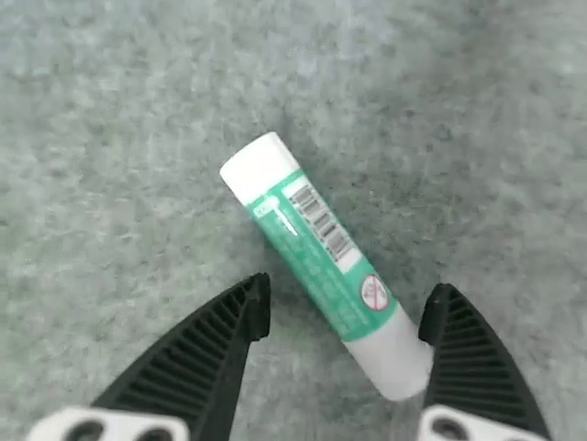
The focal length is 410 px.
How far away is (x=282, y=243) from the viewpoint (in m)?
0.12

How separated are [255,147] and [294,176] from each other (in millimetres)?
13

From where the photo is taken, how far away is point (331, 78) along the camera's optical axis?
0.13 m

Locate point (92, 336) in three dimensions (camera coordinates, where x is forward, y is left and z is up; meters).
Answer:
(0.128, 0.065, -0.035)

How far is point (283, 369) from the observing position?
13.2 cm

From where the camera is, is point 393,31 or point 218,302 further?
point 393,31

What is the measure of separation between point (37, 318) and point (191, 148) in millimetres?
70

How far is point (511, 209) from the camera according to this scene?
138mm

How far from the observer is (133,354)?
0.423ft

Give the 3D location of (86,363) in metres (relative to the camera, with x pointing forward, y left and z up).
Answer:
(0.128, 0.066, -0.044)

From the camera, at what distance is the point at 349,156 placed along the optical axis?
133 mm

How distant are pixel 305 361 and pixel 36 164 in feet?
0.34

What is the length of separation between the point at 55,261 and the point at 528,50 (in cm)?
16.6

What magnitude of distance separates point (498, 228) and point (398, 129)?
0.153 ft

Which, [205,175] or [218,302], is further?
[205,175]

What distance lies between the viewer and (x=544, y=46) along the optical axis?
0.14 m

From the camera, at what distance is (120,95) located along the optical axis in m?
0.13

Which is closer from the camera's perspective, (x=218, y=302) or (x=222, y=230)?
(x=218, y=302)

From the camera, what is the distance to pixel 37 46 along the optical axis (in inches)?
4.98

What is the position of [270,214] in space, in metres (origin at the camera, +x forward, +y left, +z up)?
(0.114, 0.009, 0.002)

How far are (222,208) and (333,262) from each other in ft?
0.13
